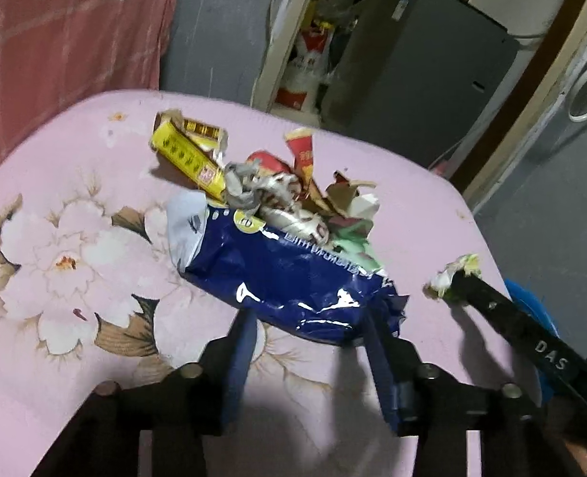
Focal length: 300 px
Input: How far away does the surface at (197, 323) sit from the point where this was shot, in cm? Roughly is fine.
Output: around 12 cm
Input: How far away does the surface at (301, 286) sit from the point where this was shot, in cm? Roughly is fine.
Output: around 13 cm
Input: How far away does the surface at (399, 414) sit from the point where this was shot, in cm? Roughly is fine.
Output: around 6 cm
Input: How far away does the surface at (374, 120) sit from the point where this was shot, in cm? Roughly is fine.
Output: around 101 cm
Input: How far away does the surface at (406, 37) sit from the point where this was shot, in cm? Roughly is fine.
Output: around 75 cm
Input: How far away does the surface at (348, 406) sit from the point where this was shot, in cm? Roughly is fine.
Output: around 11 cm
